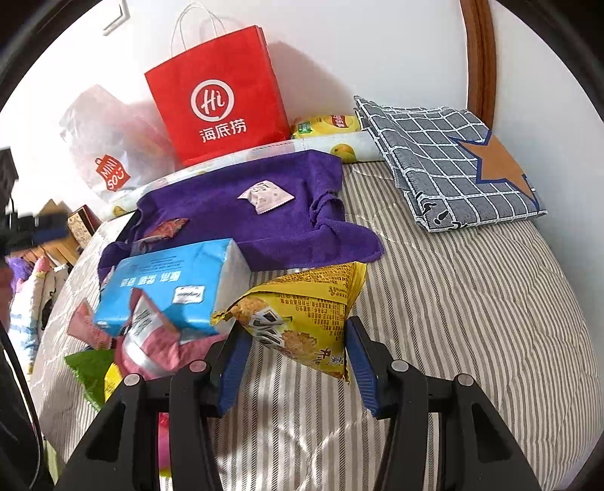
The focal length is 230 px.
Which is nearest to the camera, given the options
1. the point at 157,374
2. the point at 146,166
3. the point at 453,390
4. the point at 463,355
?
the point at 453,390

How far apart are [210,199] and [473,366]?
0.408 m

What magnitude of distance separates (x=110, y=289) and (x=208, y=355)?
0.182m

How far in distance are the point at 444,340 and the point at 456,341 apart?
0.012 meters

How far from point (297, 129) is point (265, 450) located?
47.7 cm

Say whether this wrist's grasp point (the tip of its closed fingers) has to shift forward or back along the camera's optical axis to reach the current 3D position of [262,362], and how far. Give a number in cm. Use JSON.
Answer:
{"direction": "forward", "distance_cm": 4.6}

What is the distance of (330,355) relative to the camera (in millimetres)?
111

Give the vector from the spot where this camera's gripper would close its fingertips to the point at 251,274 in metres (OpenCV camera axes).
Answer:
(-0.051, -0.025, 0.110)

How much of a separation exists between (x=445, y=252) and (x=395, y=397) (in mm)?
201

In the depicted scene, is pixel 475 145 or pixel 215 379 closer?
pixel 215 379

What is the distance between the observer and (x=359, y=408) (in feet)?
0.454

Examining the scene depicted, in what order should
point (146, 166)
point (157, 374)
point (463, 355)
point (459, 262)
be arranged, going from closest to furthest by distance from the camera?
point (157, 374), point (463, 355), point (459, 262), point (146, 166)

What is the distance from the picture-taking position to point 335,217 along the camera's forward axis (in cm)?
23.3

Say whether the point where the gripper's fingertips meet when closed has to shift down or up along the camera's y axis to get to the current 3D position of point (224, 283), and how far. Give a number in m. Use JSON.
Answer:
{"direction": "up", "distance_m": 0.021}

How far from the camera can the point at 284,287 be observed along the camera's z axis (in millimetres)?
103

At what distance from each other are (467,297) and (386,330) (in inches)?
3.51

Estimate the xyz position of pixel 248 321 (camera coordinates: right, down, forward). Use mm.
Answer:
(-22, 26, 99)

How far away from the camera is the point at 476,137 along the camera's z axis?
284mm

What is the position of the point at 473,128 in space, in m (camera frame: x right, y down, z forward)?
(0.329, -0.253, 0.288)

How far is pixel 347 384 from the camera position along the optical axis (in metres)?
0.152

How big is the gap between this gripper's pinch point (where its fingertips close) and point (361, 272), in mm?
46

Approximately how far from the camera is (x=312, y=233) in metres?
0.210

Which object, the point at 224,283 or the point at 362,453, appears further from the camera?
the point at 224,283

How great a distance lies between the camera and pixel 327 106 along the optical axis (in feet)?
1.387

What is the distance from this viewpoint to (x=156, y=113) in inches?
15.42

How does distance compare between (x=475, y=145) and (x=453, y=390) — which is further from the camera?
(x=475, y=145)

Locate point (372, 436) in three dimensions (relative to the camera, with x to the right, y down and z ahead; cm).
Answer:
(5.1, 12.0, 12.2)
